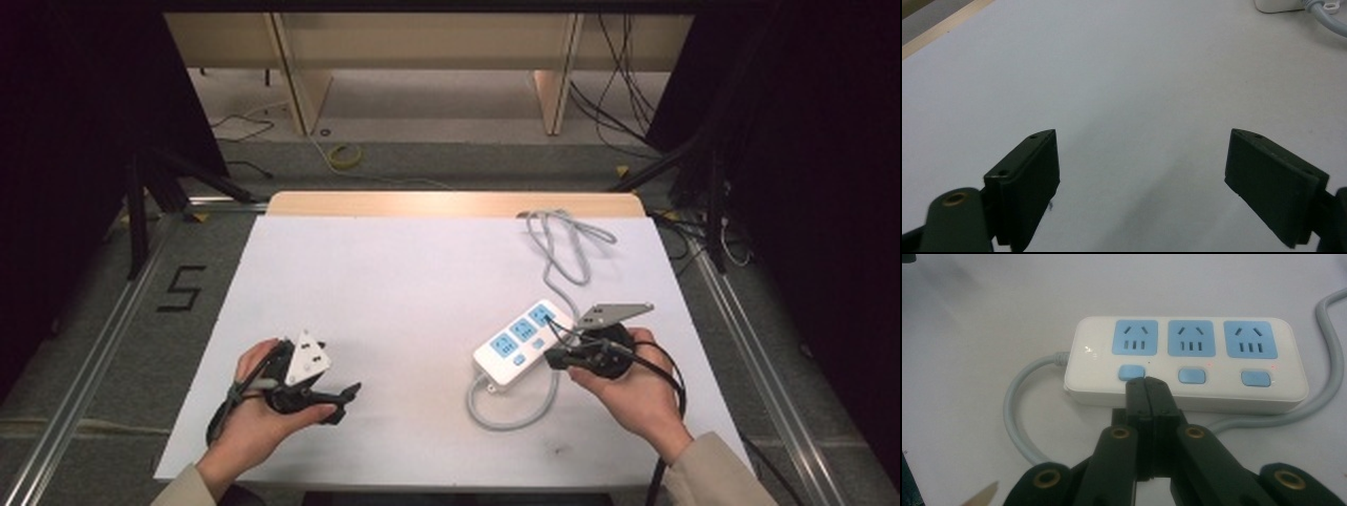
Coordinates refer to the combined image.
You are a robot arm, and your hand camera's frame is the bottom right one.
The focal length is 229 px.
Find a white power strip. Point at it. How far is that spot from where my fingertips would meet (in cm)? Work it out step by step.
Where the fingertips would meet: pixel (1141, 397), depth ≈ 11.2 cm
White power strip: pixel (1185, 362), depth ≈ 16.2 cm
Ahead = object depth − fingertip depth = 16.2 − 11.2 = 5.0 cm
Right of the fingertips ≈ 3.5 cm
Down from the fingertips ≈ -2.1 cm
Total distance = √(ahead² + right² + down²) = √(5.0² + 3.5² + (-2.1)²) = 6.5 cm
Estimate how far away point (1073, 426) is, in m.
0.180
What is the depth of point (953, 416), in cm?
19.4
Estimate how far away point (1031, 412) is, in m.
0.189
